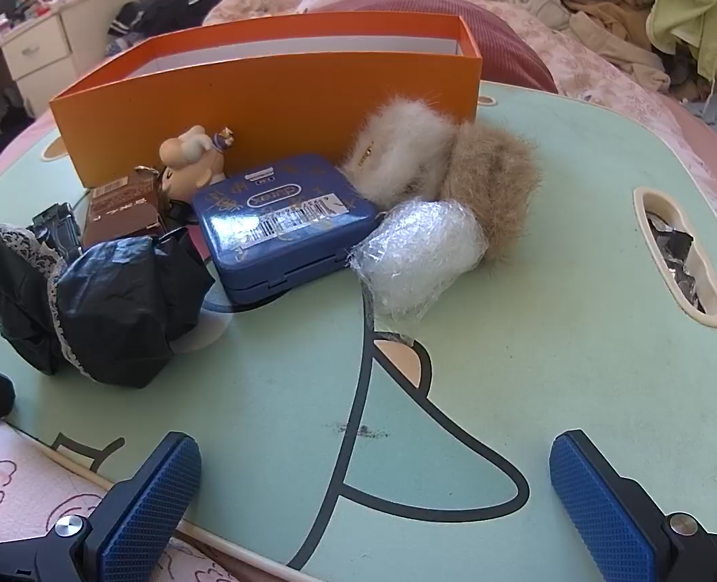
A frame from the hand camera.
- Is the spot at (648, 570) located more distant from the camera compared to the spot at (628, 288)? Yes or no?
- No
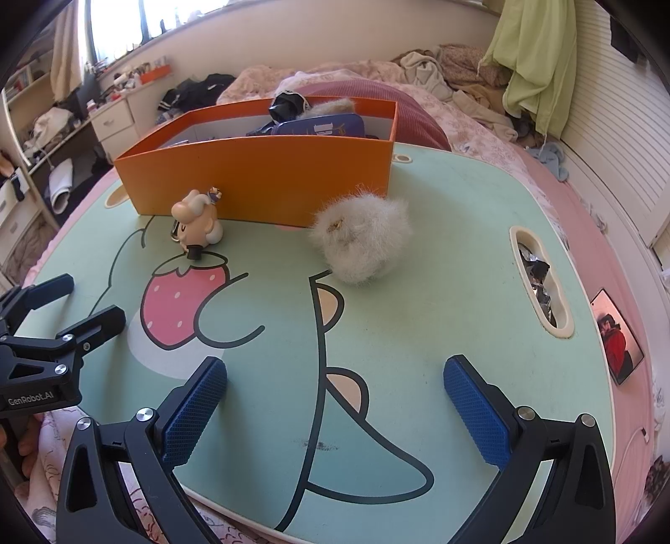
- Is the spot at (200, 401) located more distant from the camera compared to the spot at (360, 253)? Yes or no?
- No
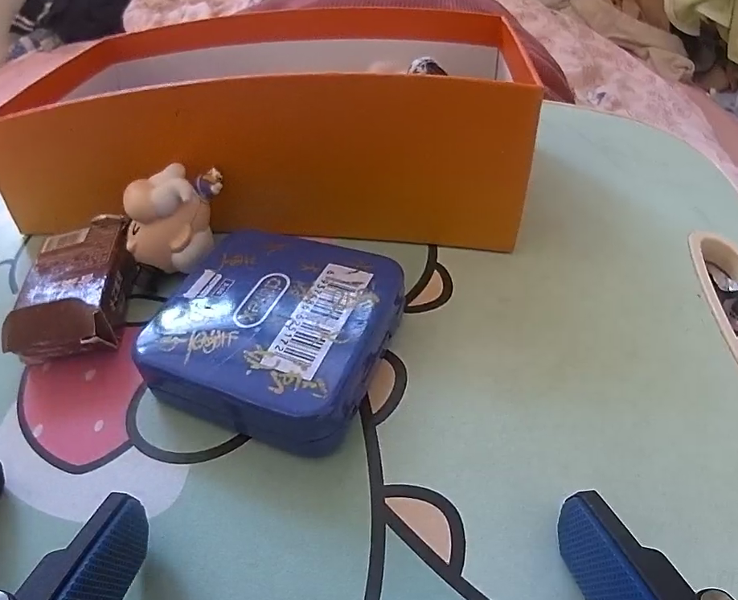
- Is the spot at (659, 106) located more distant from the camera compared to the spot at (698, 271)? Yes or no?
- Yes
